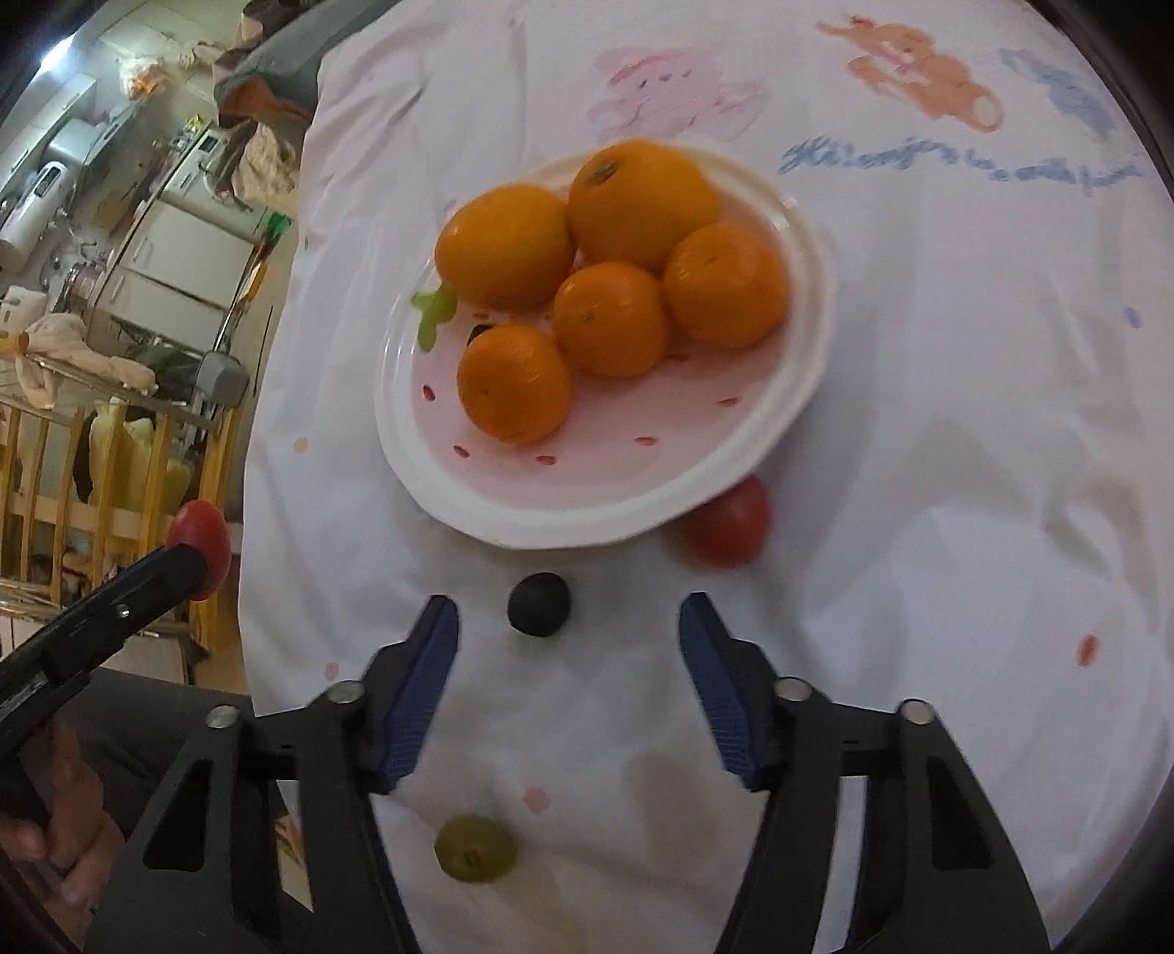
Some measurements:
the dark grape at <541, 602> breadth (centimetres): 2.3
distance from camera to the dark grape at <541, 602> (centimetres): 15.3
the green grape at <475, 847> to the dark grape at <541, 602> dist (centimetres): 9.7
